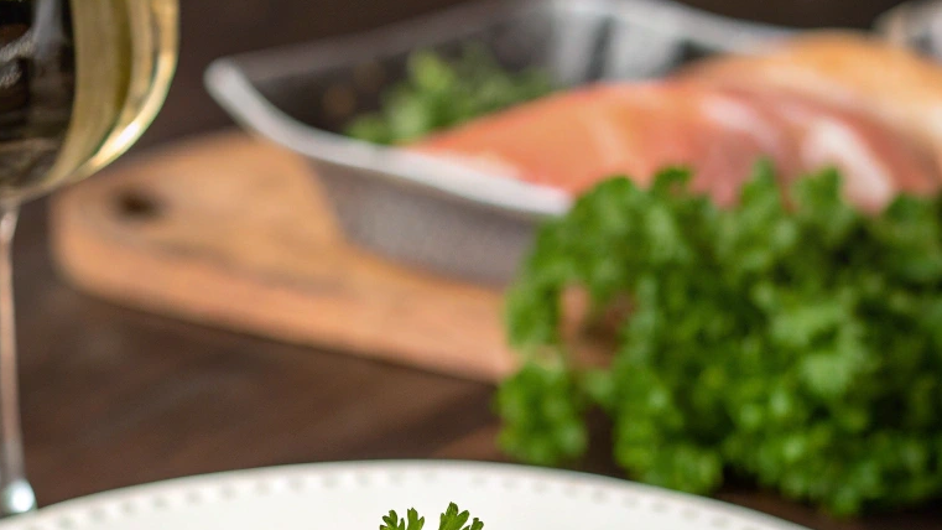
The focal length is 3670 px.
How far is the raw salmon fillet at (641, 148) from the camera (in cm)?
101.8
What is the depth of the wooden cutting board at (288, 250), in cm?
100.5
